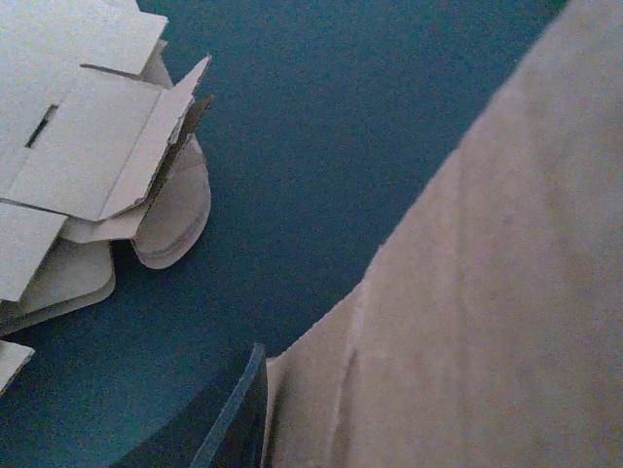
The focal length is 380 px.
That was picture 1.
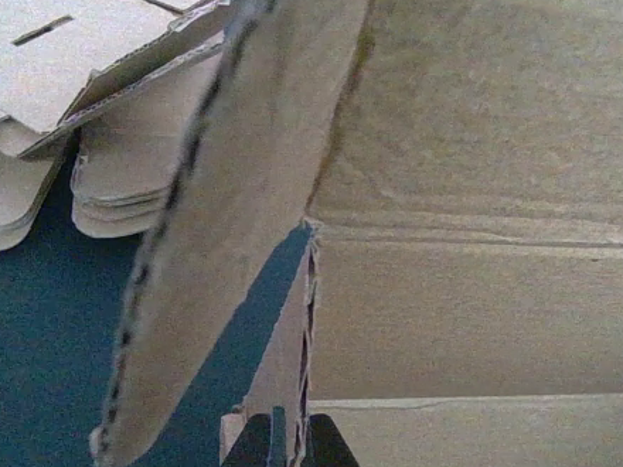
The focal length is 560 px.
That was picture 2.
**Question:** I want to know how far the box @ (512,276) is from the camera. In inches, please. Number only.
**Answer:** 4.9

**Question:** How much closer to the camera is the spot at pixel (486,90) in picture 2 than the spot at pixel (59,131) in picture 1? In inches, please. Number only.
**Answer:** 4.8

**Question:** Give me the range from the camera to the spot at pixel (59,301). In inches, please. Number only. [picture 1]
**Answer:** 7.4

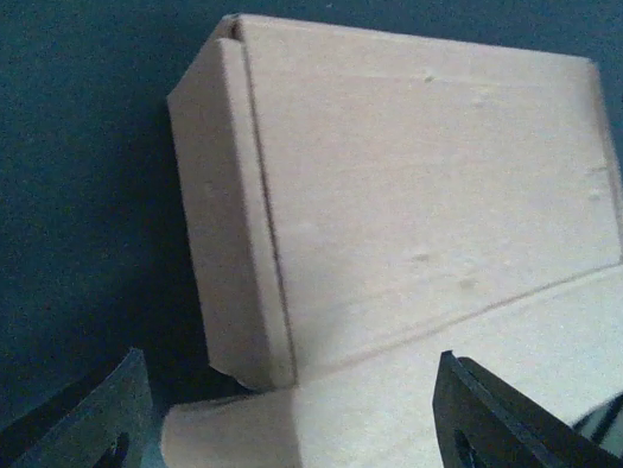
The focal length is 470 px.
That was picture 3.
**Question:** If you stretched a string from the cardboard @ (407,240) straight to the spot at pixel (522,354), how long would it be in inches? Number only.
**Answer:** 2.5

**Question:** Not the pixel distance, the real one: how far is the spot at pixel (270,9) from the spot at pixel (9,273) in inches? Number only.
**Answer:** 5.2

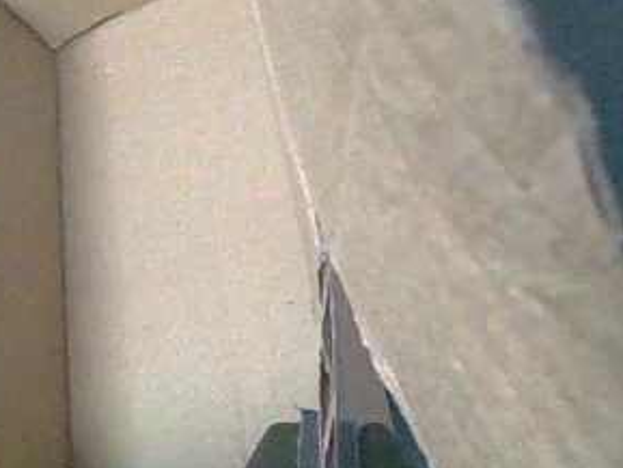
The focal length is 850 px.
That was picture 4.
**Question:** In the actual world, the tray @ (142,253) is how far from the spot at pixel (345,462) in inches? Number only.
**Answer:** 7.0

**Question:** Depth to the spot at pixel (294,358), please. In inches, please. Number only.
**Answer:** 8.7

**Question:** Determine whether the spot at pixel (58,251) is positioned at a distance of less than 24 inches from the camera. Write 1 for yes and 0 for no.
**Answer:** 1

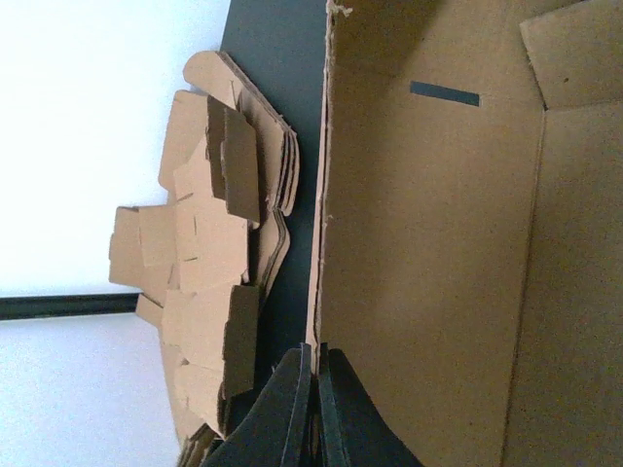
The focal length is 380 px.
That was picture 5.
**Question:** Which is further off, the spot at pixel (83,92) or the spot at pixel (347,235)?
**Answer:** spot at pixel (83,92)

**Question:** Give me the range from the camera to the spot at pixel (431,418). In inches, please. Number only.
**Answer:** 5.9

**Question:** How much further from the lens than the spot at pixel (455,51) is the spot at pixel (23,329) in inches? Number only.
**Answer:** 20.9

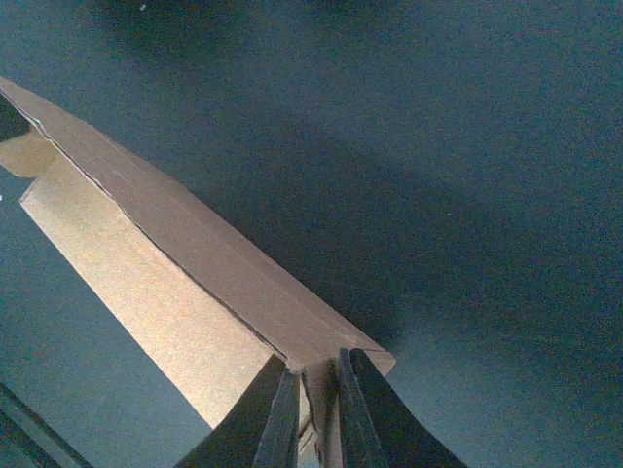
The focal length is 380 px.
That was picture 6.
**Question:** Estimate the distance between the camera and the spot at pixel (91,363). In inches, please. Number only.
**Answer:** 10.3

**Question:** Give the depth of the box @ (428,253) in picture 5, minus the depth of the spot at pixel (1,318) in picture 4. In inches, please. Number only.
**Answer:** -3.4

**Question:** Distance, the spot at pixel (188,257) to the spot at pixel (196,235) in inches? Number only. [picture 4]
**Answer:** 0.3

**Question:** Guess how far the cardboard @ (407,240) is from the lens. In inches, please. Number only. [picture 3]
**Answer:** 5.4

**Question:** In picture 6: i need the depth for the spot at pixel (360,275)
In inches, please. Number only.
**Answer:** 9.2

